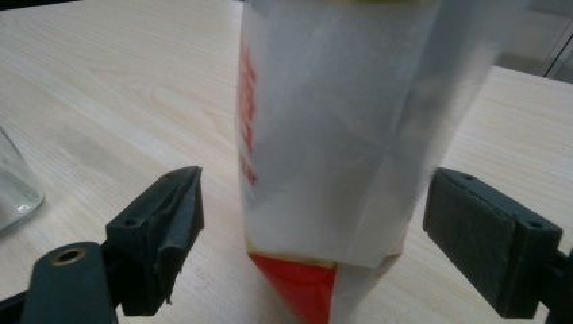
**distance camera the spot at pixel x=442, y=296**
about 15.0 centimeters

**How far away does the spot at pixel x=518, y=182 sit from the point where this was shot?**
about 22.0 centimeters

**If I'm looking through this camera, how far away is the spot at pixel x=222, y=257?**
about 15.9 centimeters

